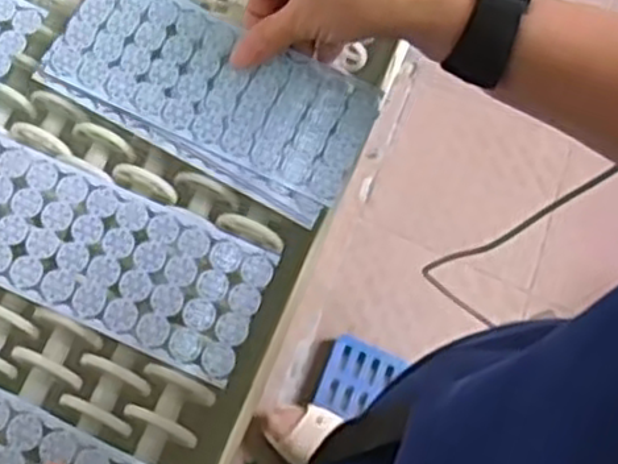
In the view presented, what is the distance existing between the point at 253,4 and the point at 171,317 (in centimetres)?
19.6

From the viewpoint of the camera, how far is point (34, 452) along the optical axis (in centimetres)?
45.3

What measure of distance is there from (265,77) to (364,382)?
3.349 feet

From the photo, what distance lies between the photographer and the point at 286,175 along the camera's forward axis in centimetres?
51.9

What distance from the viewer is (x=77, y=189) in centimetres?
50.1

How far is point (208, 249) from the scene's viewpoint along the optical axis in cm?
50.2

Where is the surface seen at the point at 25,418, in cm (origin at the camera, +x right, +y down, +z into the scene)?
(-15.0, 9.7, 45.7)

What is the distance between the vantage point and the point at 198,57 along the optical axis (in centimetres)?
52.9

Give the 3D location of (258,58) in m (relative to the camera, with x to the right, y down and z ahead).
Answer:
(-0.032, -0.105, 0.521)

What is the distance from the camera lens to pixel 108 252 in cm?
49.1

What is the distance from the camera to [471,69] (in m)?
0.49

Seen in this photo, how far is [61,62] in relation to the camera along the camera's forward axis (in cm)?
51.8

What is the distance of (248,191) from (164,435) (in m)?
0.14

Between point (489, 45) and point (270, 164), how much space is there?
0.464 ft

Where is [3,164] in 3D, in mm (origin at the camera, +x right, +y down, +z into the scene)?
(-181, -40, 498)

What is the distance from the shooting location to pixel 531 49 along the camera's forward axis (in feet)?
1.53
